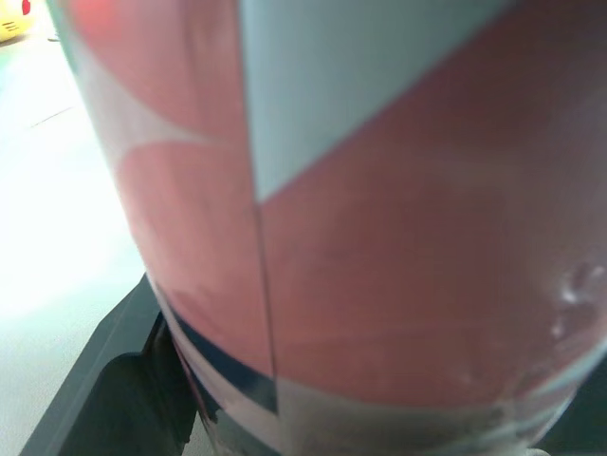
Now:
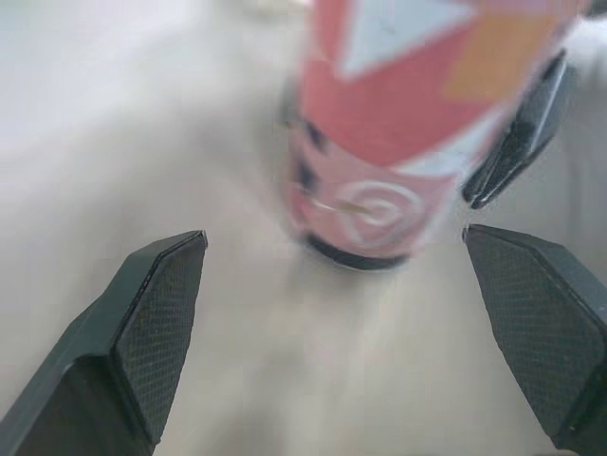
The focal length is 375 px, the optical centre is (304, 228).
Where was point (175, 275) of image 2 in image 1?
on the gripper
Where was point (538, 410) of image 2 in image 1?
on the gripper
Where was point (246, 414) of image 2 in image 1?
out of view
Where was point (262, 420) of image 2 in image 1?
out of view
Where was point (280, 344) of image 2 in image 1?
out of view
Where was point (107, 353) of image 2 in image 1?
on the gripper
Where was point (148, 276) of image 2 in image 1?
on the gripper
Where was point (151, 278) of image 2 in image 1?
on the gripper
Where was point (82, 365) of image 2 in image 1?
on the gripper
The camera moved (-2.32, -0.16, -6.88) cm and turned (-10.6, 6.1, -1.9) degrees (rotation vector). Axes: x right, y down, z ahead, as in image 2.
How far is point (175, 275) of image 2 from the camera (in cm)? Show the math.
Match in image 1: it moves with the camera, so can't triangulate
Depth ~ 8.0 cm
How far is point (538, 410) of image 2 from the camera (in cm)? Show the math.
Match in image 1: it moves with the camera, so can't triangulate
Depth ~ 7.0 cm
